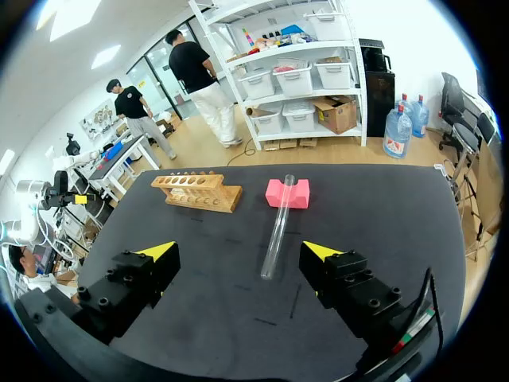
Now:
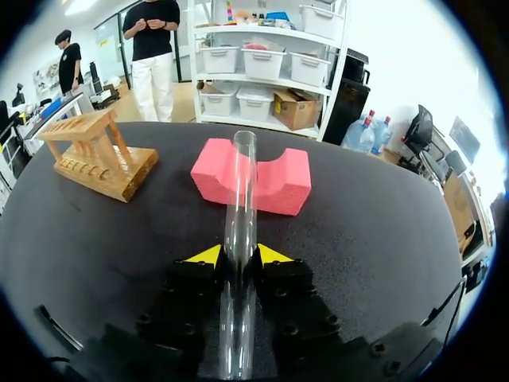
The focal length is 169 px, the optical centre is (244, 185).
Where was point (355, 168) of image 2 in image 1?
[349, 176]
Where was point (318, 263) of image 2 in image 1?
[317, 227]
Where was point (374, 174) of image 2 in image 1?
[365, 177]
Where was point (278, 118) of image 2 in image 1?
[324, 125]
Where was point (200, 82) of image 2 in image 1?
[249, 109]
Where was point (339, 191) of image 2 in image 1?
[335, 192]
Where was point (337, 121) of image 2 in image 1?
[376, 113]
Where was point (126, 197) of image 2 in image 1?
[232, 210]
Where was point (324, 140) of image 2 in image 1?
[368, 136]
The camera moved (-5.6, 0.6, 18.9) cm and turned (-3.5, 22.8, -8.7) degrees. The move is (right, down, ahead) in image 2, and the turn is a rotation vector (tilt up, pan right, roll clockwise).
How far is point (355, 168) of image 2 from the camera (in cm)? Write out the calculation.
Same point in image 1: (349, 176)
Lens distortion: too large to triangulate
Depth ≈ 18.8 cm
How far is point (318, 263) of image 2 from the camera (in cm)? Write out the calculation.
Same point in image 1: (317, 227)
Lens distortion: too large to triangulate
Depth ≈ 11.3 cm
